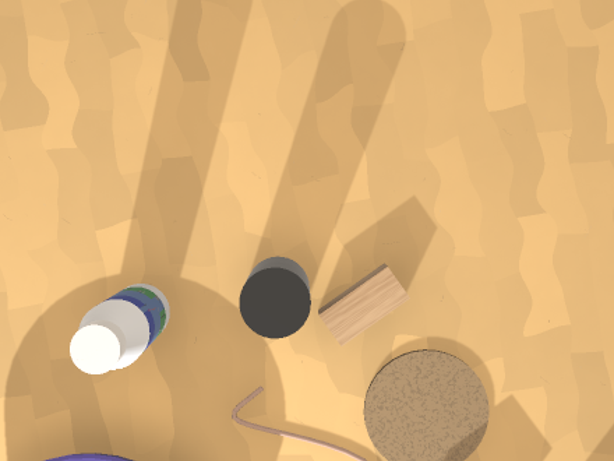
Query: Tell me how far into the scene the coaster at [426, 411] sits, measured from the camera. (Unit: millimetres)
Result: 477
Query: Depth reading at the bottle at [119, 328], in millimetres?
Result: 376
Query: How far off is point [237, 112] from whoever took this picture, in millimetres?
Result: 462
